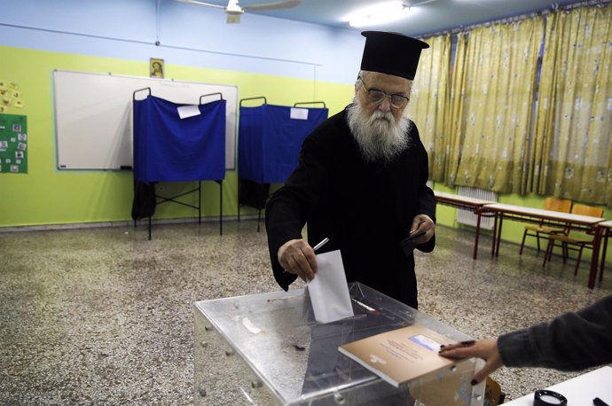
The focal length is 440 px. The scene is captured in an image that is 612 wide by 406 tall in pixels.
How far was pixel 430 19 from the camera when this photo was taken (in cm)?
601

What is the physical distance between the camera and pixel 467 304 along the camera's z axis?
346cm

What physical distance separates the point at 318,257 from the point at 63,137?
5.27 metres

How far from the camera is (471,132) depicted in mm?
6145

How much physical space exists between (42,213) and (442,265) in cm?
472

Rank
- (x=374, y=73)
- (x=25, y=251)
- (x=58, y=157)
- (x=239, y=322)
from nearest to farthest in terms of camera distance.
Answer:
(x=239, y=322) → (x=374, y=73) → (x=25, y=251) → (x=58, y=157)

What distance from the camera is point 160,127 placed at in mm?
4957

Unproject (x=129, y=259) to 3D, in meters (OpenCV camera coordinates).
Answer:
(-1.71, 0.55, 4.28)

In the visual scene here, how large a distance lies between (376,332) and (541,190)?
16.8 feet

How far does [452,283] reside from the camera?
399cm

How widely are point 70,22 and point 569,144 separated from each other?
19.6 feet

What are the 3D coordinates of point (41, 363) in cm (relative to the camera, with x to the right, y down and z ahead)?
(-139, 84, 231)

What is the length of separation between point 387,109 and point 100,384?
1893mm

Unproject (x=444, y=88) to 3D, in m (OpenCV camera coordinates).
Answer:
(2.04, -1.69, 6.48)

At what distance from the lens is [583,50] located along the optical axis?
16.0 feet

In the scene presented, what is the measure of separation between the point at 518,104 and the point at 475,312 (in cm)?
335

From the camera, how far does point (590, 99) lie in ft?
15.9

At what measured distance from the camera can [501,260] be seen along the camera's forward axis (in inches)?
192

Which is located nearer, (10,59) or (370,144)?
(370,144)

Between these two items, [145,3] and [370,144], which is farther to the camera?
[145,3]

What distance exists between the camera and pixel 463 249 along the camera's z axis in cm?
529

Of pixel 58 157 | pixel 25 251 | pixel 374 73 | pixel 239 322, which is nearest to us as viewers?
pixel 239 322

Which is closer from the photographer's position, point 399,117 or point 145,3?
point 399,117
